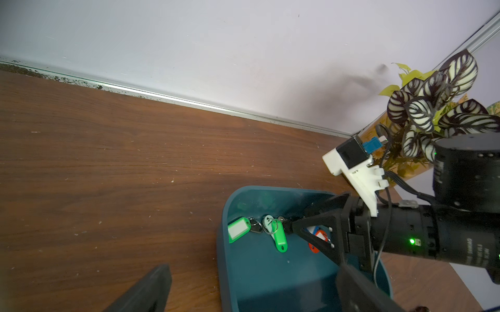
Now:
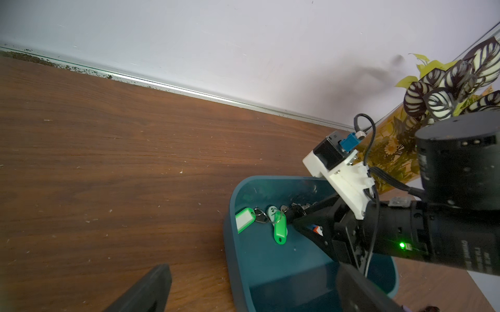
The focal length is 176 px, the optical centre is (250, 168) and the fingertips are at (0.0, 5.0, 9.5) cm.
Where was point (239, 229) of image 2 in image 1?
[233, 238]
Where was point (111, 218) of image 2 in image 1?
[100, 230]
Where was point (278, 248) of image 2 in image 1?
[272, 259]
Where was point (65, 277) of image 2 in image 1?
[52, 292]
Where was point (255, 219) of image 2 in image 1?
[250, 229]
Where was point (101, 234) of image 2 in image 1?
[90, 247]
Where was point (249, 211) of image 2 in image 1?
[245, 221]
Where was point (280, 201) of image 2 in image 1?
[276, 211]
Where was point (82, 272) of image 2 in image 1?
[70, 286]
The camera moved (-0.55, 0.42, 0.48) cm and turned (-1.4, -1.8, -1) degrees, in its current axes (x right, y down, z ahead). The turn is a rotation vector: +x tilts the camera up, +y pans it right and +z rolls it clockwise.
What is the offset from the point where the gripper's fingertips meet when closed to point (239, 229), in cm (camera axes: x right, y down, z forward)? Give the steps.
Match in image 1: (233, 238)
Lens distortion: small
With the camera's turn undone = (233, 238) rotated by (1.4, 1.8, 1) degrees = (238, 233)
Shift in y = 233 - 229 = 4 px, too small to triangulate
Depth ≈ 24.3 cm
Right of the camera ≈ -1.5 cm
Down from the camera ≈ 7.9 cm
Offset = (right, down, depth) - fingertips = (-1.5, 7.9, 24.3) - (0.0, 5.0, 9.5) = (-1.5, 2.9, 14.8) cm
If I closed now, would that point be between the fingertips? no
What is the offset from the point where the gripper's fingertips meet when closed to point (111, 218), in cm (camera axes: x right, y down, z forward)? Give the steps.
Match in image 1: (100, 230)
Lens distortion: small
With the camera's turn undone = (100, 230) rotated by (1.4, 1.8, 1) degrees = (109, 221)
Shift in y = 221 - 218 = 3 px, too small to triangulate
Depth ≈ 19.6 cm
Right of the camera ≈ -15.5 cm
Down from the camera ≈ 5.2 cm
Offset = (right, down, depth) - fingertips = (-15.5, 5.2, 19.6) - (0.0, 5.0, 9.5) = (-15.5, 0.2, 10.1) cm
If I closed now, would that point be between the fingertips? no
